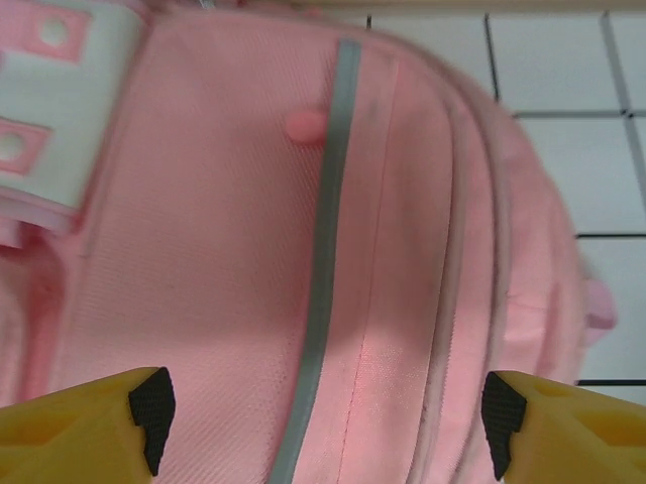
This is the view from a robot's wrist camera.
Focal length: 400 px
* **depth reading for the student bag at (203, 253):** 16 cm
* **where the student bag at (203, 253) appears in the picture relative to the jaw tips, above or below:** above
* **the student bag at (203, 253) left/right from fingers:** left: 5 cm
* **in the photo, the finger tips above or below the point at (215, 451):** above
